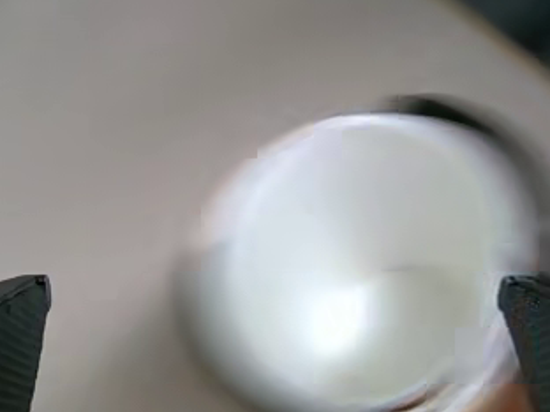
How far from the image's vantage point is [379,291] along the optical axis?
8.00 inches

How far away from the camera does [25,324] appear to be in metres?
0.090

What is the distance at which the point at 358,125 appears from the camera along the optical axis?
0.665 feet

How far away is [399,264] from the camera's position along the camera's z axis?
0.203 metres

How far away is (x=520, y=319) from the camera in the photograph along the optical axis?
10.4 cm

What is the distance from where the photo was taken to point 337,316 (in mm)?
204
